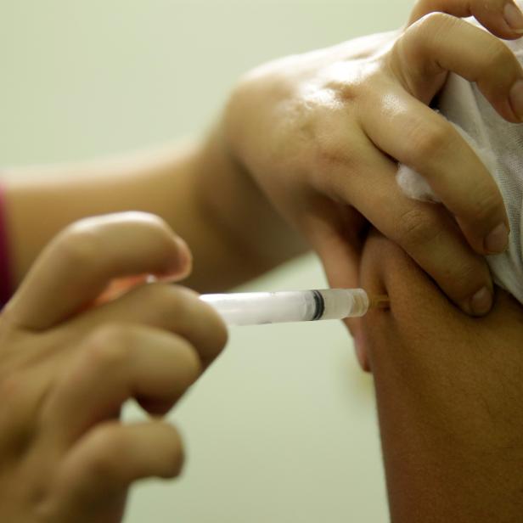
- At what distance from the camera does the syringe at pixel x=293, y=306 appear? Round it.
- 12 inches
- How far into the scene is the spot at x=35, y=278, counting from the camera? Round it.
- 10 inches
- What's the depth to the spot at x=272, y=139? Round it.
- 15 inches
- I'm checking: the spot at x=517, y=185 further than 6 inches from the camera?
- Yes
